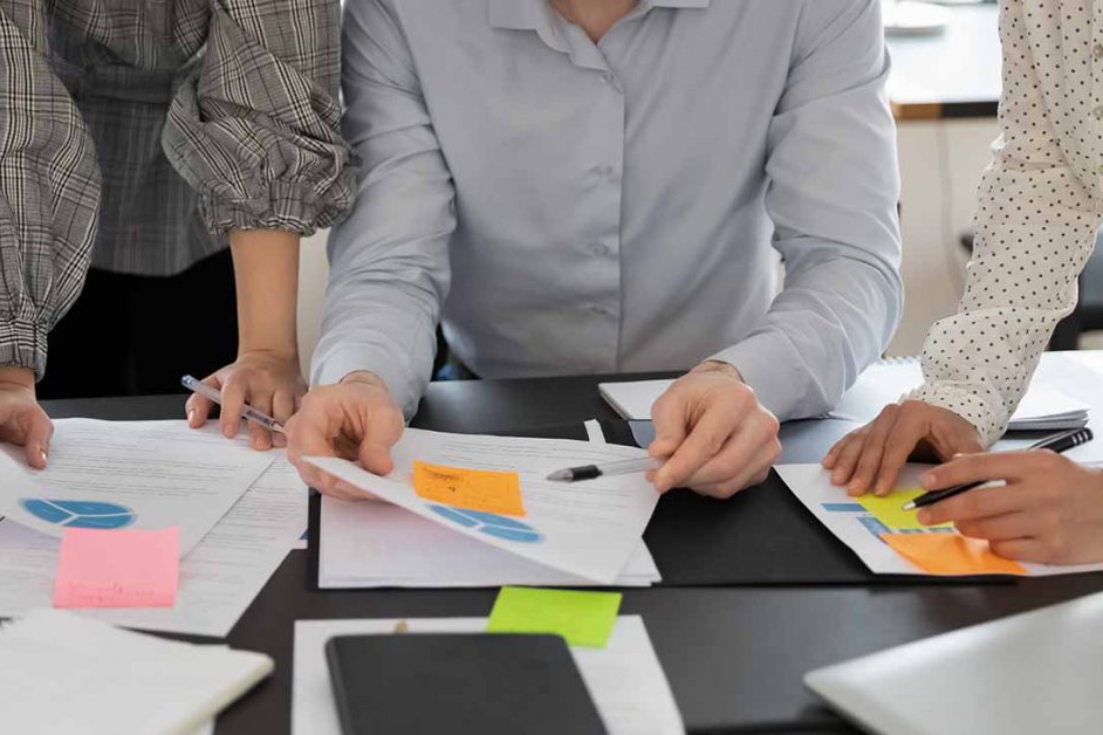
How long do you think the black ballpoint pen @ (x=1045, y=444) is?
0.14 m.
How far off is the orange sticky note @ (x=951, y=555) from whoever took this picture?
1.27 m.
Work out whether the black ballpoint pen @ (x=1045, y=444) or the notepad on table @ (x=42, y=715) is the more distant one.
The black ballpoint pen.
